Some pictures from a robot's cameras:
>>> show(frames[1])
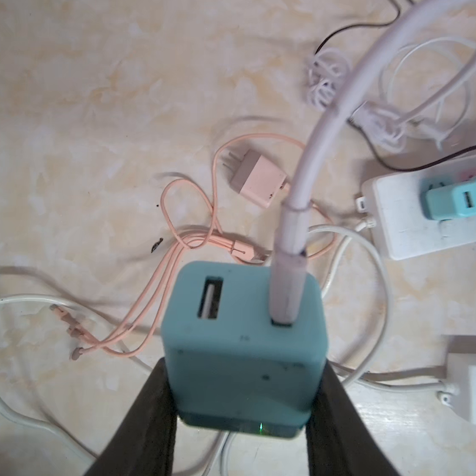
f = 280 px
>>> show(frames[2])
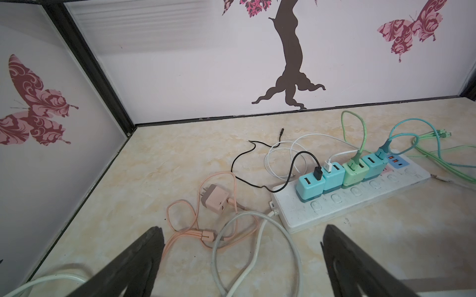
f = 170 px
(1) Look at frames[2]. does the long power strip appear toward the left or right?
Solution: Right
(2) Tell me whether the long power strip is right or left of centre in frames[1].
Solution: Right
